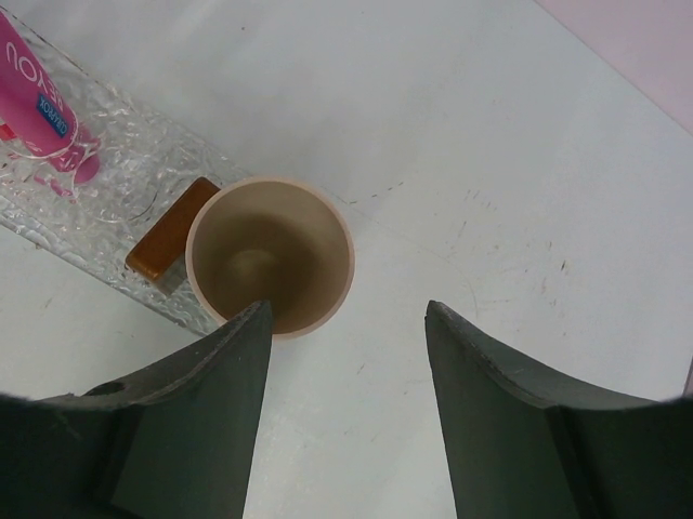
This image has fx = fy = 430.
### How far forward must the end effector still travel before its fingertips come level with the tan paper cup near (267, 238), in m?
0.109

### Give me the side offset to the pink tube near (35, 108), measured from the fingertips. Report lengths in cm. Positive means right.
-14.3

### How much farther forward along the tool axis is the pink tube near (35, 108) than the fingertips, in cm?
9.3

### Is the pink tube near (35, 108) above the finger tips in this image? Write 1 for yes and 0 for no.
1

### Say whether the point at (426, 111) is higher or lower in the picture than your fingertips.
higher

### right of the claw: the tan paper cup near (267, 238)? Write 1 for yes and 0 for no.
0

